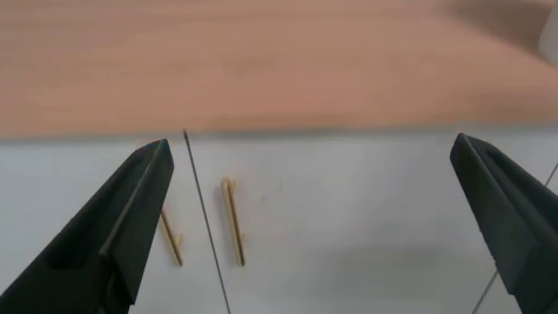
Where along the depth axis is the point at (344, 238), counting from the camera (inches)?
19.6
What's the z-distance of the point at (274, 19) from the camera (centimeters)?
54.4
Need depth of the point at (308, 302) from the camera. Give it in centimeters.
62.6
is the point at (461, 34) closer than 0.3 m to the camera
Nope.
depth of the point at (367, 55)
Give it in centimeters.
44.5
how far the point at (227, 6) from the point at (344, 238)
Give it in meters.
0.390
